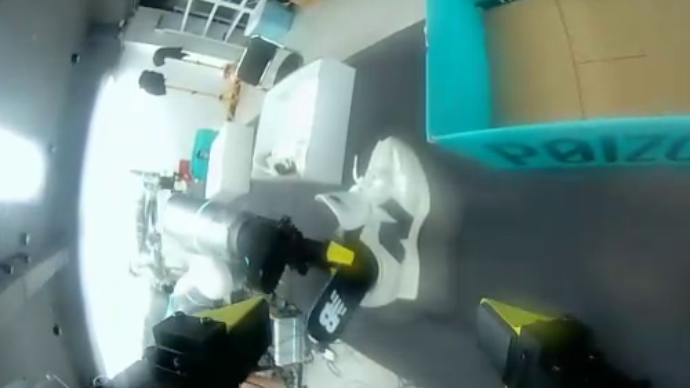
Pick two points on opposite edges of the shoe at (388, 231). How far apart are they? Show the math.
Real size ≈ 22.3 cm
Endpoints: (365, 174), (416, 296)
Size in pixels = √((416 − 365)² + (296 − 174)²) = 132 px
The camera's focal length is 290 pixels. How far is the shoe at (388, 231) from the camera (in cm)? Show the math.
Distance = focal length × real size ÷ size in pixels = 290 × 22.3 ÷ 132 = 49.0 cm
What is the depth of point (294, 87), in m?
0.741
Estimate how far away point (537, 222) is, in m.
0.340
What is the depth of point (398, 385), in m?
1.438
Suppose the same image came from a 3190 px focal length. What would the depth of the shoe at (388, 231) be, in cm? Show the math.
Distance = focal length × real size ÷ size in pixels = 3190 × 22.3 ÷ 132 = 538.9 cm
